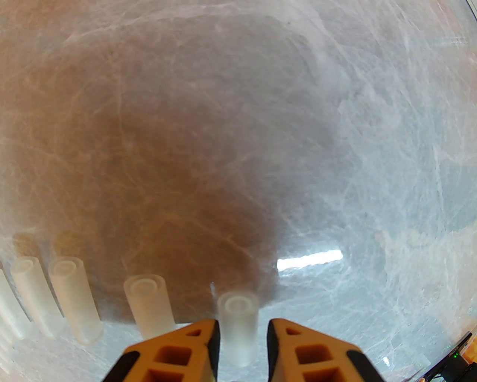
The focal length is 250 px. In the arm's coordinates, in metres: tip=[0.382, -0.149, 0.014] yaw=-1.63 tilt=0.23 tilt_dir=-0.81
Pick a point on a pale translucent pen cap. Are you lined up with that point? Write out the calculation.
Pale translucent pen cap: at (239, 317)
Spot straight below the gripper: (224, 316)
Gap right in the picture ≈ 0.006 m
Gap up in the picture ≈ 0.000 m
Picture right, in the arm's axes = (cos(yaw), sin(yaw)) = (cos(-1.63), sin(-1.63)) = (-0.059, -0.998)
Picture up, in the arm's axes = (-sin(yaw), cos(yaw)) = (0.998, -0.059)
Move = gap right * picture right + gap up * picture up = 0.006 * (-0.059, -0.998) + 0.000 * (0.998, -0.059) = (0.000, -0.006) m
Goal = tip + move = (0.382, -0.149) + (0.000, -0.006) = (0.382, -0.155) m
Distance to move = sqrt(0.000^2 + (-0.006)^2) = 0.006 m
Lined up (within 0.02 m)? 0.006 < 0.02, so yes
